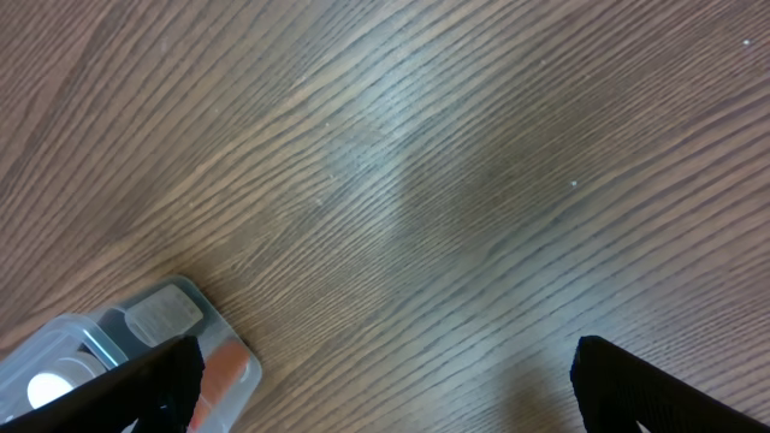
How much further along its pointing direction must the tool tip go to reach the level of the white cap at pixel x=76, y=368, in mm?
84 mm
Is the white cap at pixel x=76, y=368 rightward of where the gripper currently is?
no
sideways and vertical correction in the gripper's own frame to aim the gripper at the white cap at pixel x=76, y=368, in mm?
left: 167 mm; down: 93 mm
